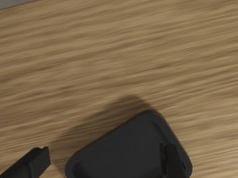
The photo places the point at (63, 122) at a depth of 0.235 m.
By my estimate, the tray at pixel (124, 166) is 0.230 m from the camera.
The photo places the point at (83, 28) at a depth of 0.218 m.
